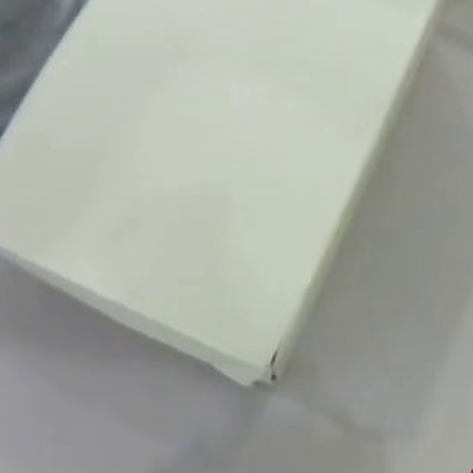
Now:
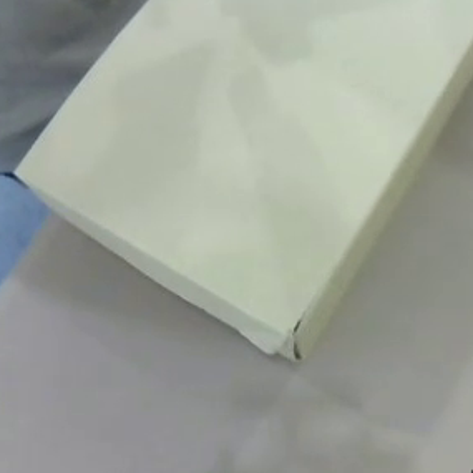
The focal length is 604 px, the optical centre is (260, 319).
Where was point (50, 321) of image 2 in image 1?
[12, 365]
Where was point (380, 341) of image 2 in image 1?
[353, 349]
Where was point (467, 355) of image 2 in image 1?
[442, 354]
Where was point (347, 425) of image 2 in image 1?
[329, 439]
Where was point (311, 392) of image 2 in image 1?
[288, 410]
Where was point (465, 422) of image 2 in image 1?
[447, 421]
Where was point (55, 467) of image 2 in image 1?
out of view
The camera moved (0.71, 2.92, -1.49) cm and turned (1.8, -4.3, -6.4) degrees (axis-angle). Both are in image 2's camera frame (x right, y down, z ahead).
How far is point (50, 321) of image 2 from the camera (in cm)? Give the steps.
In image 1: (12, 365)
Lens distortion: too large to triangulate
Depth by eye ≈ 48.4 cm
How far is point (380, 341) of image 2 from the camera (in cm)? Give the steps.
In image 1: (353, 349)
Lens distortion: small
Corrected for the turn = (353, 349) rotated by (-1.8, 4.3, 6.4) degrees = (395, 382)
Shift in y = 382 − 341 = 41 px
Pixels from centre = 382 − 319 = 63 px
Depth = (focal length × move down − pixels from centre × move ahead) / shift = (604 × 2.92 − 63 × (-1.49)) / 41 = (1763.68 − (-93.87)) / 41 = 1857.55 / 41 = 45.3 cm
